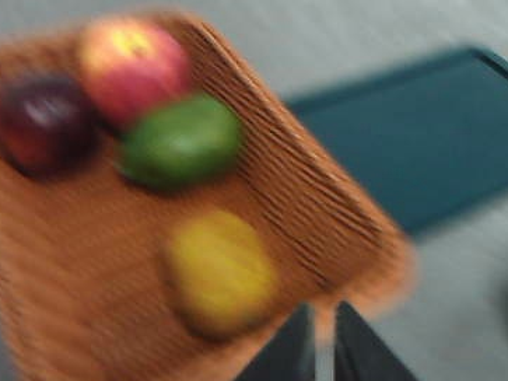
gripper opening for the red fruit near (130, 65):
6.7 centimetres
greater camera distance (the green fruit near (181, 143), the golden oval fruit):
The green fruit
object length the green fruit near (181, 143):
8.0 centimetres
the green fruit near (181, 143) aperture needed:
5.2 centimetres
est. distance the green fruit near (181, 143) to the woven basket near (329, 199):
10.1 centimetres
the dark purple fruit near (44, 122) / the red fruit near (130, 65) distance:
6.5 centimetres
